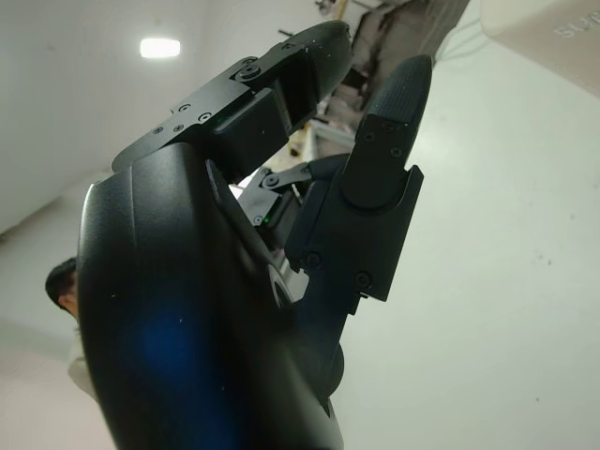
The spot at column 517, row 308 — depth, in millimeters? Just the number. 241
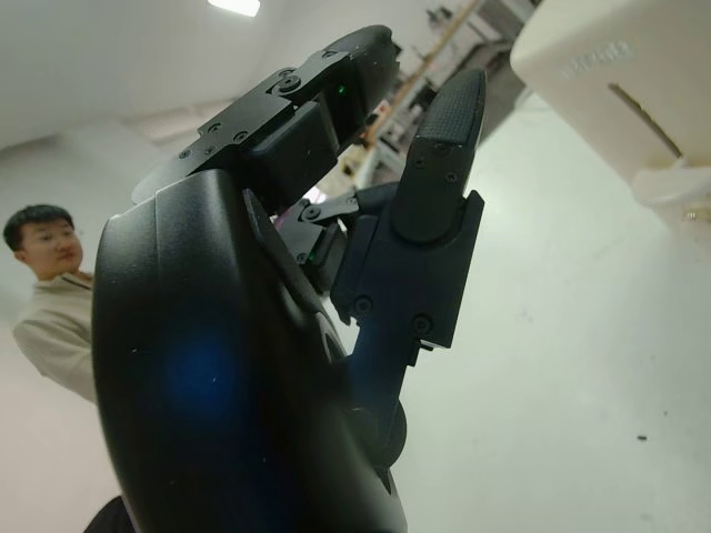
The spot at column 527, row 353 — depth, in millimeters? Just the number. 253
